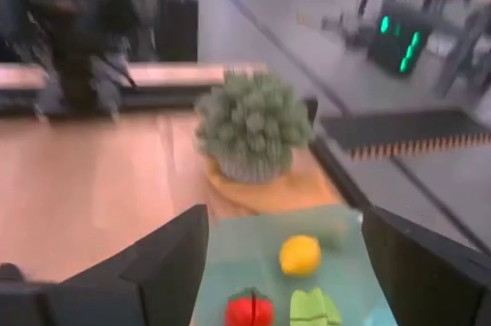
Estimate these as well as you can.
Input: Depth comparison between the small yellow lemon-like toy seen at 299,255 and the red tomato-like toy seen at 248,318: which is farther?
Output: small yellow lemon-like toy
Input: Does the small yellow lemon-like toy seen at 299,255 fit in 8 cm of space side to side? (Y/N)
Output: Y
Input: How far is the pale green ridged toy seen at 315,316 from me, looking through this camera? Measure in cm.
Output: 27.9
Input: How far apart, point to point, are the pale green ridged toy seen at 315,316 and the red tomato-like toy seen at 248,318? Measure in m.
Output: 0.060
